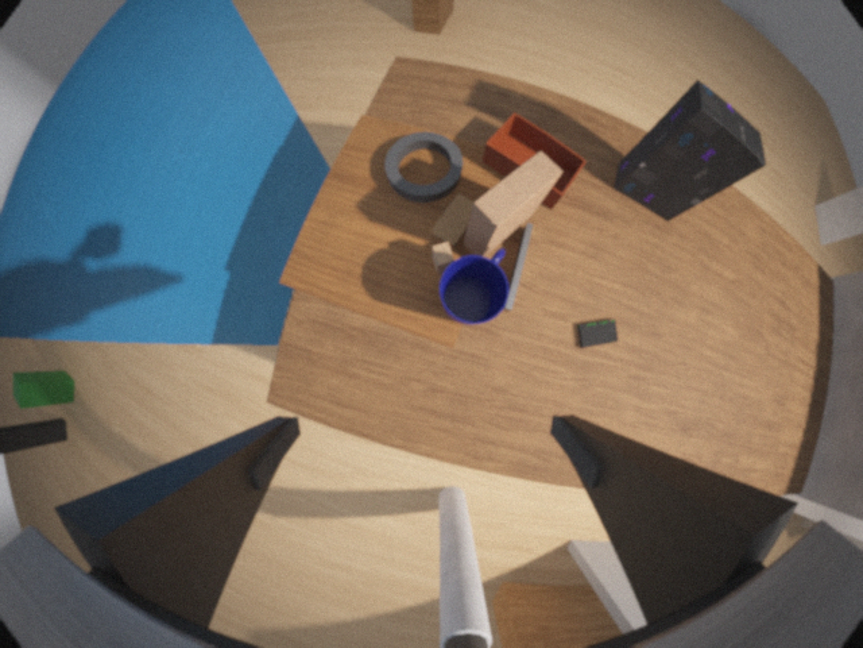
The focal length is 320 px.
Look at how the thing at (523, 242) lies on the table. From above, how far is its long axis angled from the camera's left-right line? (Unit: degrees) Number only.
73
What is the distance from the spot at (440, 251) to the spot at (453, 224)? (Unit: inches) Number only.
2.6
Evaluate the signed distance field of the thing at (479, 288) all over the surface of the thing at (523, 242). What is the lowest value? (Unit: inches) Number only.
0.6
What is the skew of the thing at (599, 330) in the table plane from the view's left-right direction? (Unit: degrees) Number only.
7
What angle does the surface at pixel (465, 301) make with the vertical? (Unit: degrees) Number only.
90
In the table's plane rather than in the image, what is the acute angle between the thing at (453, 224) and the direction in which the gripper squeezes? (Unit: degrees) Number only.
57
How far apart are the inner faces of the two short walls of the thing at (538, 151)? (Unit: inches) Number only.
4.7
